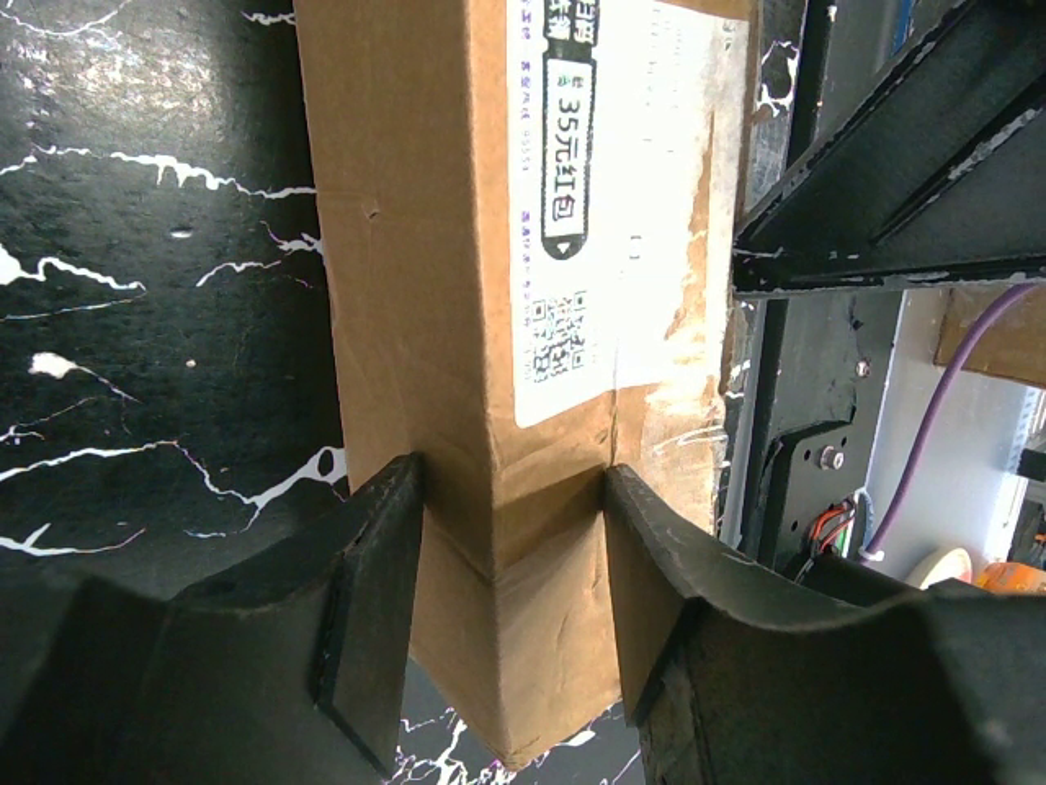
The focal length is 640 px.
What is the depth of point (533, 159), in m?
0.106
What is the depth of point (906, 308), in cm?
37.9
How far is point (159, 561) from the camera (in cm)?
15.3
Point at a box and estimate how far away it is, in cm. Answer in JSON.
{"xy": [525, 159], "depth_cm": 10.5}
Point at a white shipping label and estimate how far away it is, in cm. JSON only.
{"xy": [615, 80], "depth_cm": 11.2}
